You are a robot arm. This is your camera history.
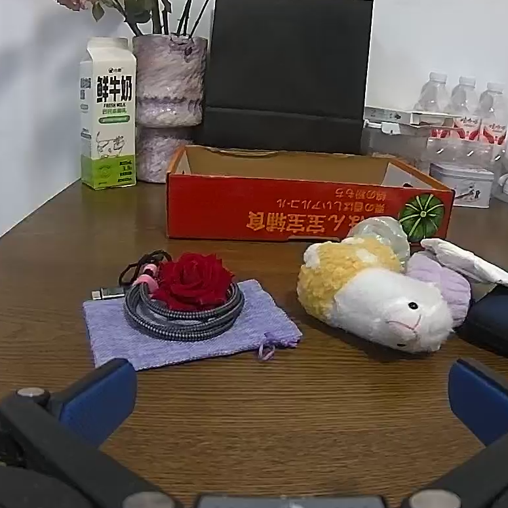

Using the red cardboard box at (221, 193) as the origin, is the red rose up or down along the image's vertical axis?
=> Down.
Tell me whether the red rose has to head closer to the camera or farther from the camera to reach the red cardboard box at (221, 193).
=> Farther.
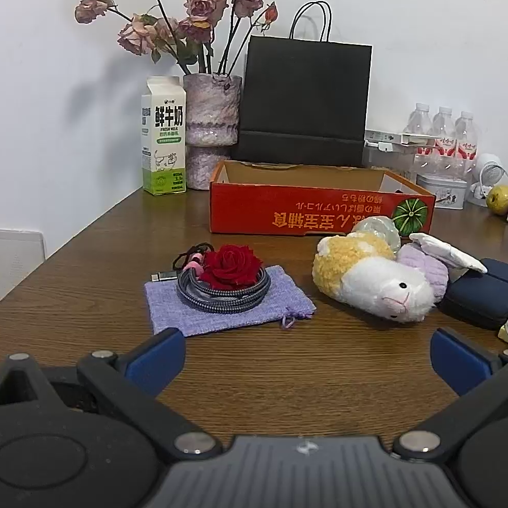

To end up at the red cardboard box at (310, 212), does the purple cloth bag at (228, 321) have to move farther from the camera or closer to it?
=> Farther.
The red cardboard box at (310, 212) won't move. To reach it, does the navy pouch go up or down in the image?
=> Up.
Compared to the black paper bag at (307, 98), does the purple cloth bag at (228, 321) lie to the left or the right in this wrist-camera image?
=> Left.
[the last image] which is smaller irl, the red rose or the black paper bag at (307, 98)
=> The red rose.
